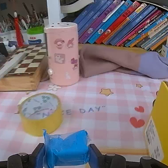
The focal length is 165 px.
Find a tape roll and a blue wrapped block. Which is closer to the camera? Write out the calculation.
Tape roll: at (40, 113), depth ≈ 29.6 cm
Blue wrapped block: at (68, 149), depth ≈ 12.1 cm
Compare the depths: 12.1 < 29.6
Closer to the camera: blue wrapped block
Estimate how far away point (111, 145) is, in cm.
28.0
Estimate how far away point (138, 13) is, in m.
0.47
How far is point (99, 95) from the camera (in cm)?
39.5
